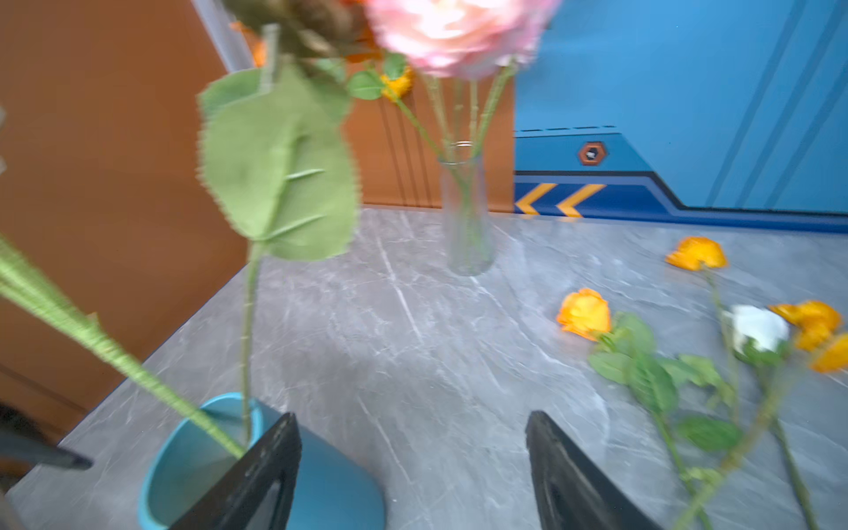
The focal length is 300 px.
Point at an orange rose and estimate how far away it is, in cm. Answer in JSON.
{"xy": [584, 313], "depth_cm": 38.3}
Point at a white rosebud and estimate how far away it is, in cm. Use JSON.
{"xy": [758, 324], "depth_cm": 32.9}
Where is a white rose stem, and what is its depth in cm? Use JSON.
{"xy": [758, 427], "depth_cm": 29.6}
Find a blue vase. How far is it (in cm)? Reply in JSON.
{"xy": [337, 492], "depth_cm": 23.0}
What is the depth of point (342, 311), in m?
0.538
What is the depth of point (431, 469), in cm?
33.3
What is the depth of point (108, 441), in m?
0.446
